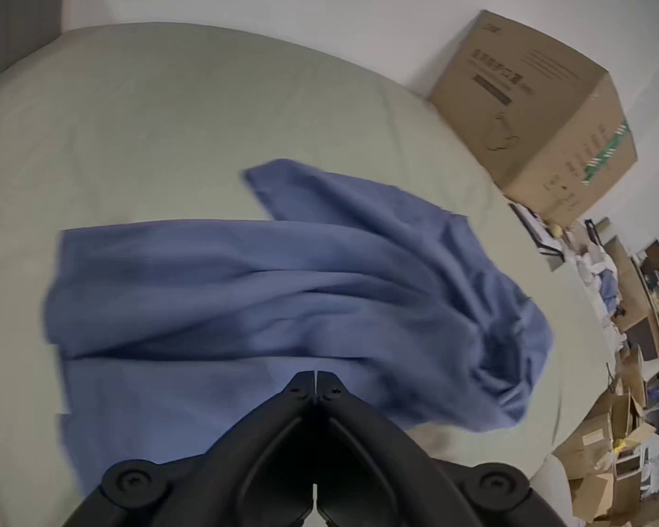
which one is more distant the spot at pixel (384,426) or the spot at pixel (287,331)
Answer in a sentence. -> That would be the spot at pixel (287,331).
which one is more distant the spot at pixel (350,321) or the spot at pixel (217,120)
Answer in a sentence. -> That would be the spot at pixel (217,120).
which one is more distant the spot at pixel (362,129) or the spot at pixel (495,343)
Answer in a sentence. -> That would be the spot at pixel (362,129).
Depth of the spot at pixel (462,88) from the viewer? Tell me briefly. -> Estimated at 30.4 inches.
